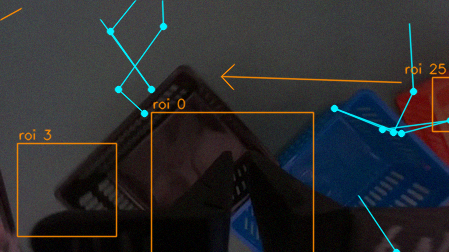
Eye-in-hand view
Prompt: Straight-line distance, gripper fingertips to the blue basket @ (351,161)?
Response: ~0.173 m

